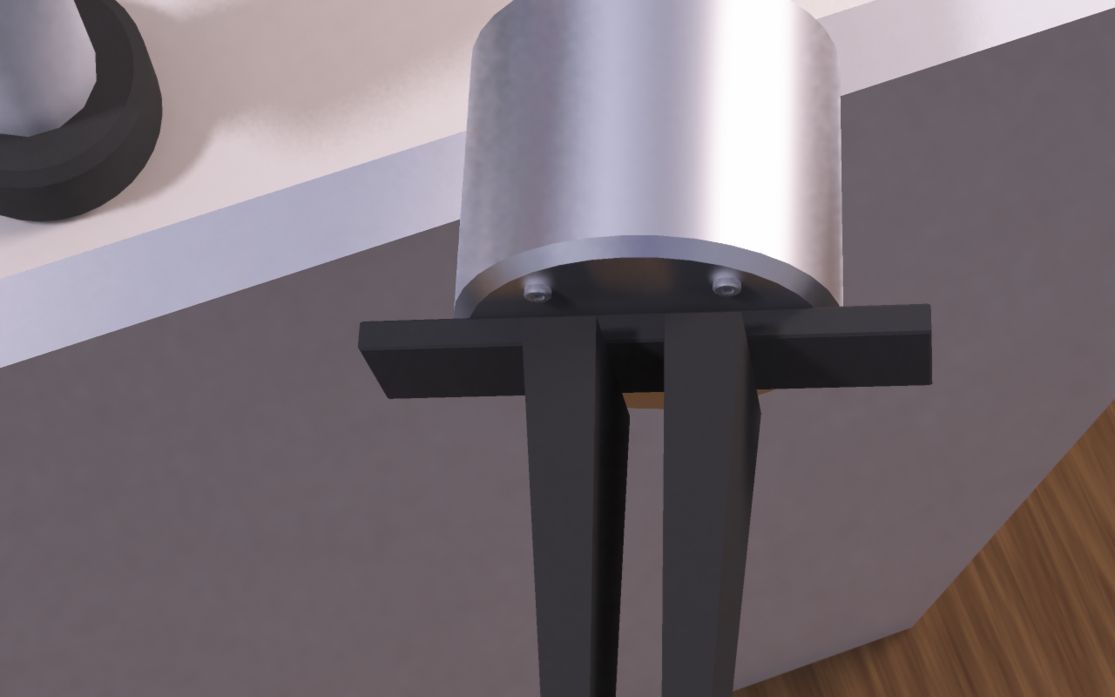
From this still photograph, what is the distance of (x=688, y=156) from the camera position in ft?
1.248

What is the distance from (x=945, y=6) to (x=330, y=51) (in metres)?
0.263

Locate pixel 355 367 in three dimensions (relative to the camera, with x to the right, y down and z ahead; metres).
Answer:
(-0.051, 0.005, 0.552)

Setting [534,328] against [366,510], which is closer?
[534,328]

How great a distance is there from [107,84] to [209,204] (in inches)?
2.02

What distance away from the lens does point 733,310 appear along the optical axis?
392 mm

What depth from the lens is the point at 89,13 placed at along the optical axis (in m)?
0.671

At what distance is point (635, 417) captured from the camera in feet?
2.273

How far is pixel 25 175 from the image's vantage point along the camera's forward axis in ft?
2.149

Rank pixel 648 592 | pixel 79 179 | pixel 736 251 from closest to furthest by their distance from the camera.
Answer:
pixel 736 251 → pixel 79 179 → pixel 648 592

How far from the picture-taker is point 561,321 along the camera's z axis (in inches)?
15.13

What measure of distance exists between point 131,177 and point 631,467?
0.653 ft

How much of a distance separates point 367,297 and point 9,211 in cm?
21.3

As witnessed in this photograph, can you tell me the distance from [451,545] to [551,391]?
39.3cm

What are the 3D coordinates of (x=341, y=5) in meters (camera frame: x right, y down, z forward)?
(-0.071, -0.113, 0.713)

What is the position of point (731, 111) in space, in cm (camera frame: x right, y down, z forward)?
(3.1, -4.2, 38.6)

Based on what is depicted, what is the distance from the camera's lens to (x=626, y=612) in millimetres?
1008

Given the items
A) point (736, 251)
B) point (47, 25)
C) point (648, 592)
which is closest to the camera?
point (736, 251)

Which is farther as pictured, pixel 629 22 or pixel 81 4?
pixel 81 4

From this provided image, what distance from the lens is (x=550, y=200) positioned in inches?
15.04

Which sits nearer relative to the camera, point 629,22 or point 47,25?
point 629,22

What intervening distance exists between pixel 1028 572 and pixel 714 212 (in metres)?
1.109

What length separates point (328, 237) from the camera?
1.580 ft
